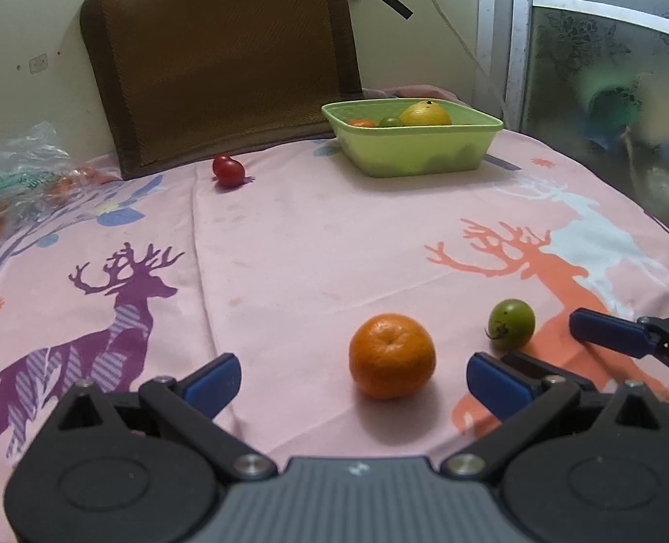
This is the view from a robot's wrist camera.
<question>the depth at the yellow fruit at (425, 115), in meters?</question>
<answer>Estimated at 0.358 m.</answer>
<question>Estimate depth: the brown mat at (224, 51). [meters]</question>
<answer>The depth is 0.424 m.</answer>
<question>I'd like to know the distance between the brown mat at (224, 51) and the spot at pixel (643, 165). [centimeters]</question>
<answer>My estimate is 63.3 cm.</answer>
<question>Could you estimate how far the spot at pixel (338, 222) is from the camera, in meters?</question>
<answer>Somewhere near 0.275 m.</answer>
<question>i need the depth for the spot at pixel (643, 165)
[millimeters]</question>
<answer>Approximately 370 mm.</answer>
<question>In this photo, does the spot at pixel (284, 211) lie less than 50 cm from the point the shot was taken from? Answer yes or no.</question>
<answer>yes</answer>
